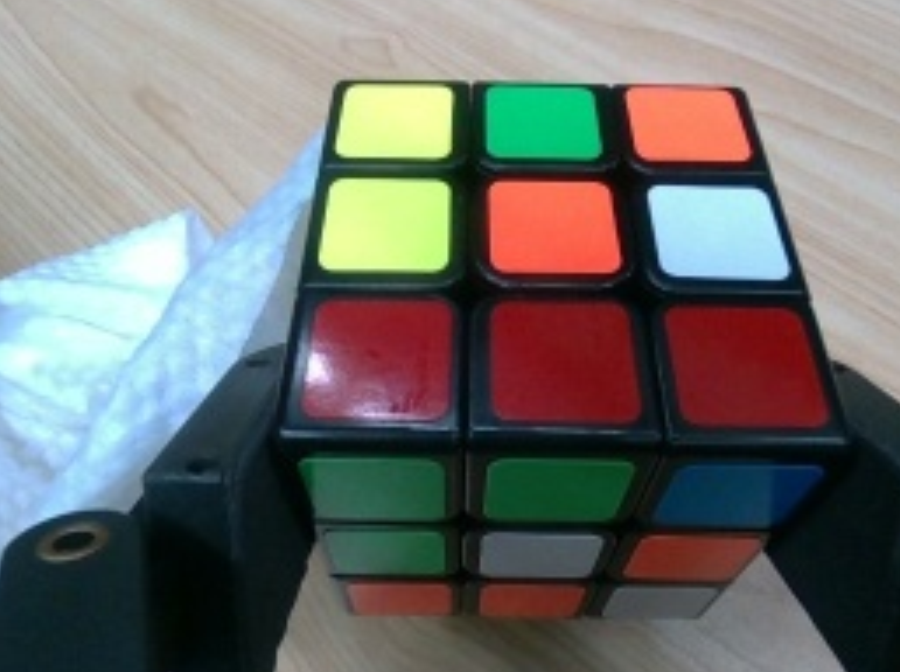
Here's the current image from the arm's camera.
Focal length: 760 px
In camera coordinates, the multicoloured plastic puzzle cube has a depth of 6cm.
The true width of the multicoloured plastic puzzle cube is 5cm.
